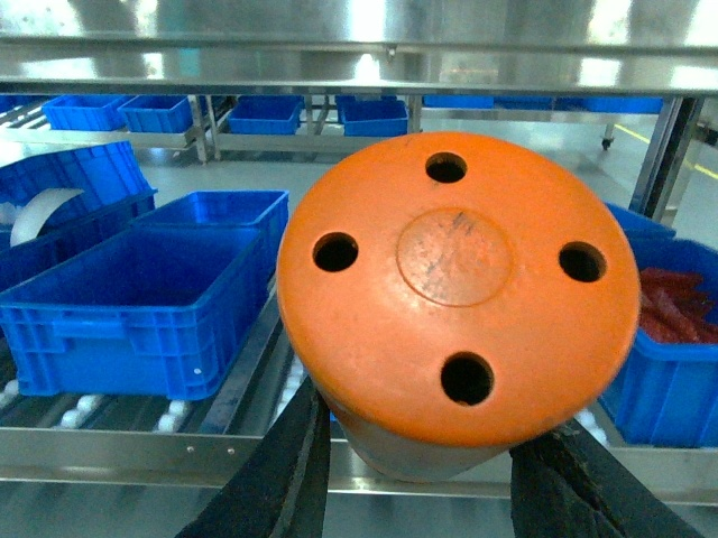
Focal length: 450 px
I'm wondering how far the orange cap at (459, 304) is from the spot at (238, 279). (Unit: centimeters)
around 81.8 cm
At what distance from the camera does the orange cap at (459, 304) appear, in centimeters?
around 6.4 cm
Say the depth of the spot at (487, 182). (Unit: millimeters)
around 67 mm
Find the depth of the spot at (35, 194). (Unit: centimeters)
around 101.5 cm
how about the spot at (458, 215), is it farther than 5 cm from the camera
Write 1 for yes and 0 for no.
1
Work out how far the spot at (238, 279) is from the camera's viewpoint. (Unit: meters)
around 0.841 m
